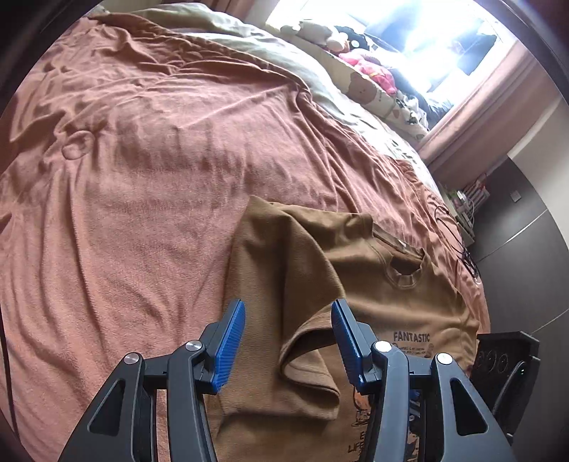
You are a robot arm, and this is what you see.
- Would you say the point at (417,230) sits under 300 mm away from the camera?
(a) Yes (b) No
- (b) No
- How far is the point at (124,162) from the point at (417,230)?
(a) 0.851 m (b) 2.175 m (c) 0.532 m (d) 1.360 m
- (c) 0.532 m
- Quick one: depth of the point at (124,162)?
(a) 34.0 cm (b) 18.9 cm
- (b) 18.9 cm
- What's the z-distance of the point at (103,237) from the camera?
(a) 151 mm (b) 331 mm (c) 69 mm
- (a) 151 mm
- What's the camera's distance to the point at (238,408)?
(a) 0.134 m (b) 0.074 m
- (a) 0.134 m
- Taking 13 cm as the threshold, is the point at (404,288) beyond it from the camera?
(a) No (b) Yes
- (b) Yes
